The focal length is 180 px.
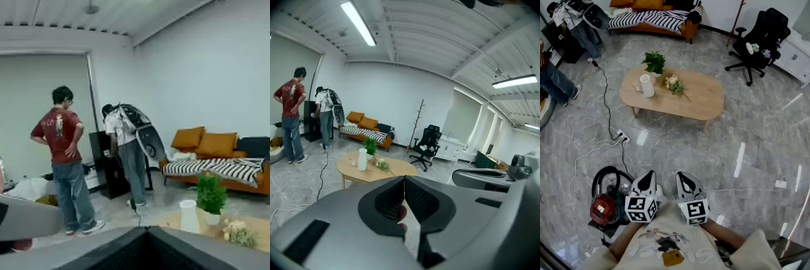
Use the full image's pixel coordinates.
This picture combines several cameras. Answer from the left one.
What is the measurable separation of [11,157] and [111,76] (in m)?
2.225

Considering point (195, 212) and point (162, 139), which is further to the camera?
point (162, 139)

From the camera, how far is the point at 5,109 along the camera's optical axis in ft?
8.464

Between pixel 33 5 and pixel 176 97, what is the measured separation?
8.584ft

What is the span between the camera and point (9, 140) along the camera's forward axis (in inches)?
102.59

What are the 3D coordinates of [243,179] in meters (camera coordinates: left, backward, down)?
(-1.162, -1.770, 0.486)

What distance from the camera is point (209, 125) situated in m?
2.748

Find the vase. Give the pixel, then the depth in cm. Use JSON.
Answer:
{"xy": [188, 216], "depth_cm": 80.1}

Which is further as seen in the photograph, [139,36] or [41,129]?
[139,36]

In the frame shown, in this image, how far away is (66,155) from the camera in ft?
5.534

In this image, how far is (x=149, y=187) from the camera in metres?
2.800

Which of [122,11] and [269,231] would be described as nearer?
[269,231]

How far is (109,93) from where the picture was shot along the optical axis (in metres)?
3.430

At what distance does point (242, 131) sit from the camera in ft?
7.672

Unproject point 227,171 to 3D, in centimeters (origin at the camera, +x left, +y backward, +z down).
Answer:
(-107.0, -197.2, 42.3)

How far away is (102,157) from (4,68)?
2.127 metres

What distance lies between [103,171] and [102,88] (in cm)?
150.6

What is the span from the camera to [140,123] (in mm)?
2210
